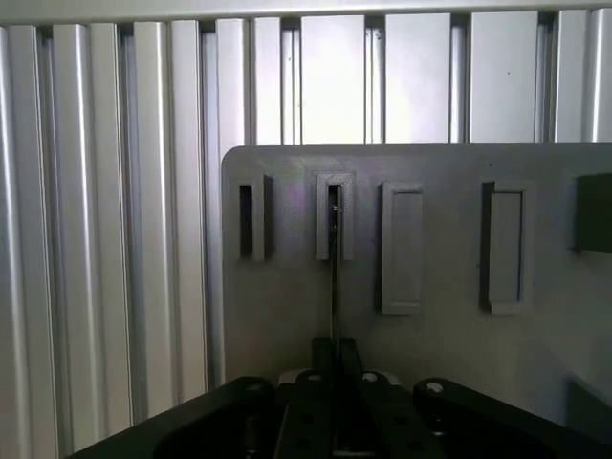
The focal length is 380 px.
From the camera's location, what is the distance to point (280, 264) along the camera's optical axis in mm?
175

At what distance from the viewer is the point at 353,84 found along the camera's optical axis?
0.18 metres

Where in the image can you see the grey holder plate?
(440,345)

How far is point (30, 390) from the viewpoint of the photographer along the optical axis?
192 millimetres

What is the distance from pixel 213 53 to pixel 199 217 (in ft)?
0.27

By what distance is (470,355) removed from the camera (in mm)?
174

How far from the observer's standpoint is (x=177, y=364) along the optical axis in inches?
7.43

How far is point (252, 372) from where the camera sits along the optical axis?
7.04 inches

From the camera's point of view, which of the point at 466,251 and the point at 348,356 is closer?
the point at 348,356

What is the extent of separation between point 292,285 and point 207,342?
2.12 inches

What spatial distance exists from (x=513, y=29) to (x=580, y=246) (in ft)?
0.34

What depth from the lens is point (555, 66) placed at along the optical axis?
0.17 metres

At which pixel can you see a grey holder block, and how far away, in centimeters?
[322,218], 16.0 centimeters

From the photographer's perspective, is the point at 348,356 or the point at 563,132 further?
the point at 563,132

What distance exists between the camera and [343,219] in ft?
0.53

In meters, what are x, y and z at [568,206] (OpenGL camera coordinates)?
(0.119, 0.013, -0.168)

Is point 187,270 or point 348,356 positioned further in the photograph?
point 187,270

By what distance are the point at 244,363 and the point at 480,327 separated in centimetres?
11.2

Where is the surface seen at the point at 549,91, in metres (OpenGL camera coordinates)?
(0.115, 0.067, -0.176)
